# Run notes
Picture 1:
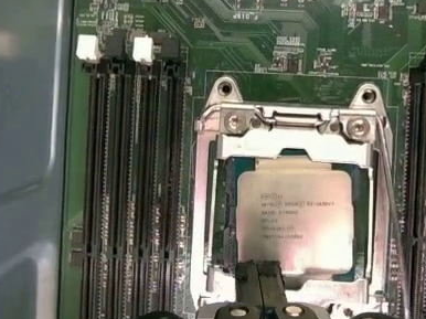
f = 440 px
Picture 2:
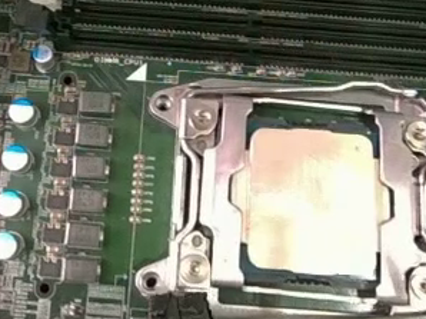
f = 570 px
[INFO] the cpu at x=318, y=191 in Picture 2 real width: 4.4 cm
